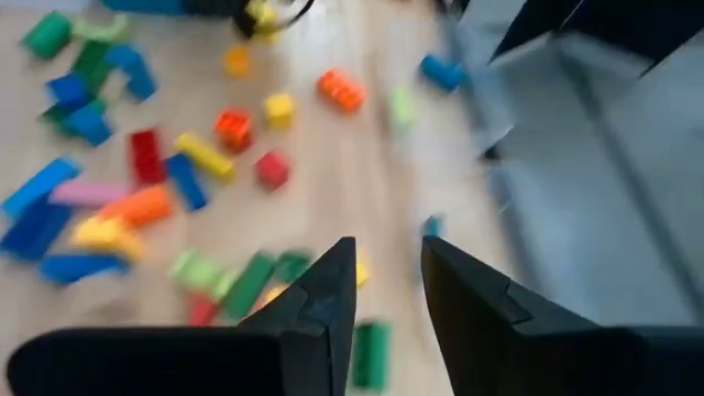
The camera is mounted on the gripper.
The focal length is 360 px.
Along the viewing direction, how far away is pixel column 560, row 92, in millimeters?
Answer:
Depth: 1886 mm.
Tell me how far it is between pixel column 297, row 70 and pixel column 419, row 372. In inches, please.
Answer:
Looks like 17.1 in.
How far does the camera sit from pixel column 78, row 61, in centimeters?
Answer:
Roughly 46.8 cm.
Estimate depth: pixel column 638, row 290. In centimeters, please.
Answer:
140.8 cm from the camera.
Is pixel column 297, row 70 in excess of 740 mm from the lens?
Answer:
nope
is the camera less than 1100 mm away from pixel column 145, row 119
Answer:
yep
